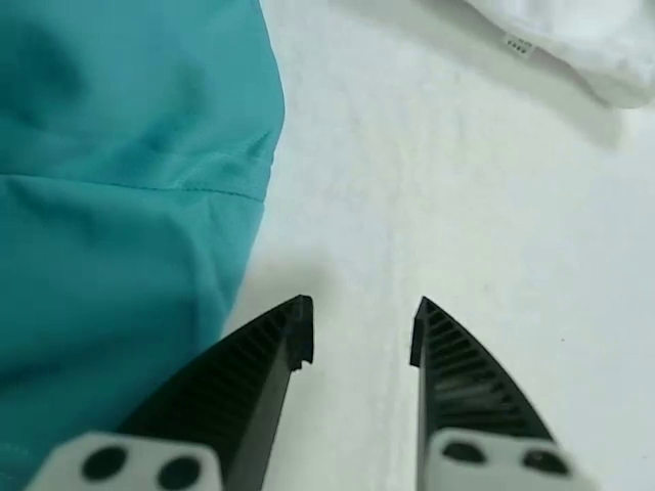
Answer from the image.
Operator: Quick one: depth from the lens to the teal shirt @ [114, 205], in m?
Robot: 0.136
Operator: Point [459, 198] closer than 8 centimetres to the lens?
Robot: No.
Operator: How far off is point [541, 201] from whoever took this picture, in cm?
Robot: 18.7
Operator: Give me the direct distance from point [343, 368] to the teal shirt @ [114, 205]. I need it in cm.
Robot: 8.7
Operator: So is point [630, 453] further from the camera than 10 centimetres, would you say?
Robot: Yes.
